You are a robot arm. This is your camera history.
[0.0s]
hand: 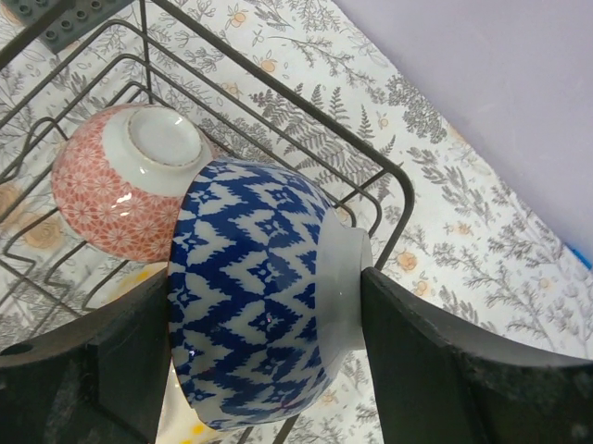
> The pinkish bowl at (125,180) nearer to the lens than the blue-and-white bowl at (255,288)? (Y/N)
N
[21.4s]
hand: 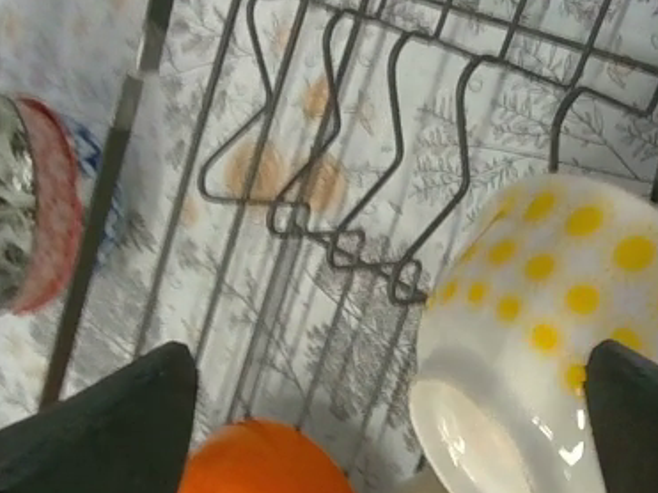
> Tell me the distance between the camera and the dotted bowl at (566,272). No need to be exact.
18 centimeters
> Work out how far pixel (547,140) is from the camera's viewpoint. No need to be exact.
30 centimeters
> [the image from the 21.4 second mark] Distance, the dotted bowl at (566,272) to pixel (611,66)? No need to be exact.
13 centimeters
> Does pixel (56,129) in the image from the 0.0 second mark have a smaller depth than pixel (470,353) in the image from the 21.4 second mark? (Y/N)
N
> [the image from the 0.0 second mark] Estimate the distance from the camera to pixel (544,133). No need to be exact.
36 centimeters
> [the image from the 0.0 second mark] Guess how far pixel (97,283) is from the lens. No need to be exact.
30 centimeters
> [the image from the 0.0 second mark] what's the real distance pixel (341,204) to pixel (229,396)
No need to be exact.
26 centimeters
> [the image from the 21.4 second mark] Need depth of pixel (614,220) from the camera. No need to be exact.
19 centimeters
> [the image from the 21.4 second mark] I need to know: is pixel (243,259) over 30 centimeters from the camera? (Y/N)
Y
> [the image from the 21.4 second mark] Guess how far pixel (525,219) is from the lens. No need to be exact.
20 centimeters
